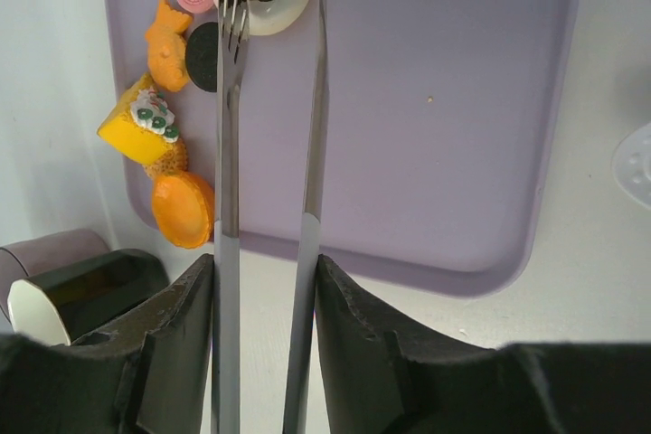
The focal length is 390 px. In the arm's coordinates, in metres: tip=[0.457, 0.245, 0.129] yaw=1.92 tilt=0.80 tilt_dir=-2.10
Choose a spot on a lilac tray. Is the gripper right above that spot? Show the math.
Lilac tray: pixel (447, 67)
Where the gripper would land: (368, 197)
Error right in the picture ≈ 0.036 m
Error up in the picture ≈ 0.075 m
Picture right, in the arm's axes = (cos(yaw), sin(yaw)) = (cos(1.92), sin(1.92)) = (-0.342, 0.940)
Picture up, in the arm's axes = (-sin(yaw), cos(yaw)) = (-0.940, -0.342)
Move = error right × picture right + error up × picture up = 0.036 × (-0.342, 0.940) + 0.075 × (-0.940, -0.342) = (-0.083, 0.008) m
New position = tip + move = (0.457, 0.245) + (-0.083, 0.008) = (0.374, 0.253) m
Distance to move = √((-0.083)² + 0.008²) = 0.083 m
Lined up (within 0.02 m)? 0.083 ≥ 0.02, so no
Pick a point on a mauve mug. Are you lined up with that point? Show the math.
Mauve mug: pixel (29, 258)
Where the gripper would land: (368, 197)
Error right in the picture ≈ -0.282 m
Error up in the picture ≈ -0.081 m
Picture right, in the arm's axes = (cos(yaw), sin(yaw)) = (cos(1.92), sin(1.92)) = (-0.342, 0.940)
Picture up, in the arm's axes = (-sin(yaw), cos(yaw)) = (-0.940, -0.342)
Move = error right × picture right + error up × picture up = -0.282 × (-0.342, 0.940) + (-0.081) × (-0.940, -0.342) = (0.173, -0.237) m
New position = tip + move = (0.457, 0.245) + (0.173, -0.237) = (0.630, 0.008) m
Distance to move = √(0.173² + (-0.237)²) = 0.293 m
Lined up (within 0.02 m)? 0.293 ≥ 0.02, so no
